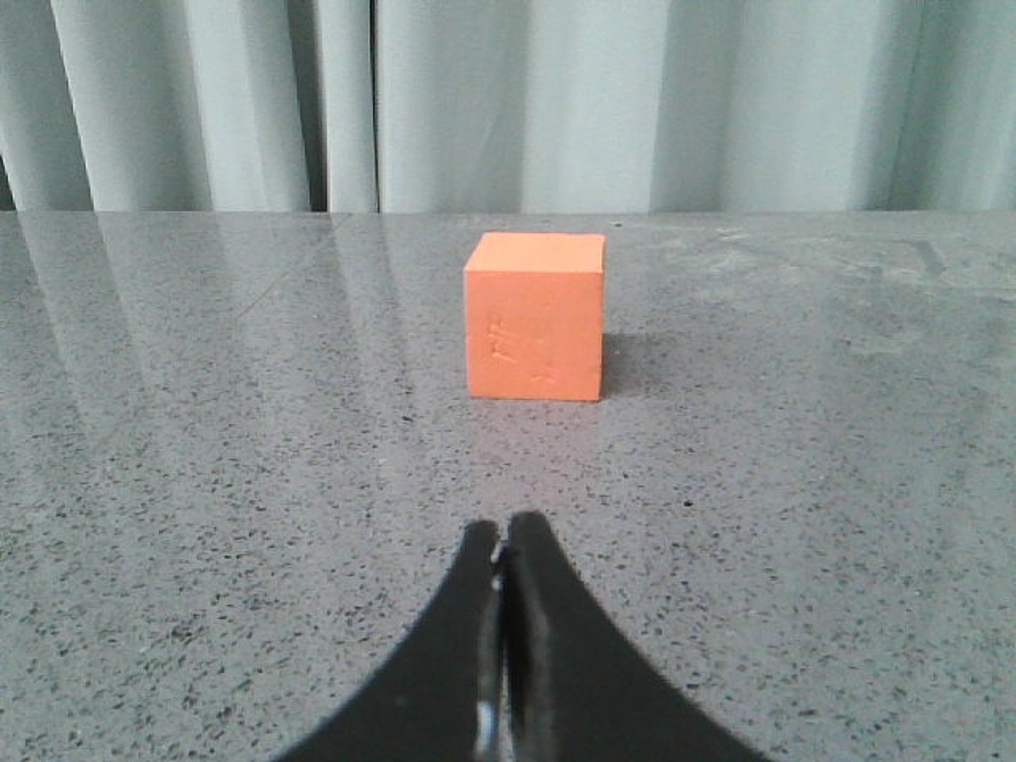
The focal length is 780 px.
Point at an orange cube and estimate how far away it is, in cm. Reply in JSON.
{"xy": [534, 284], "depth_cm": 33.1}
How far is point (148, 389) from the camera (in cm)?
37.3
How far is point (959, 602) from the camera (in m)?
0.23
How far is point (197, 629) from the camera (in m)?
0.23
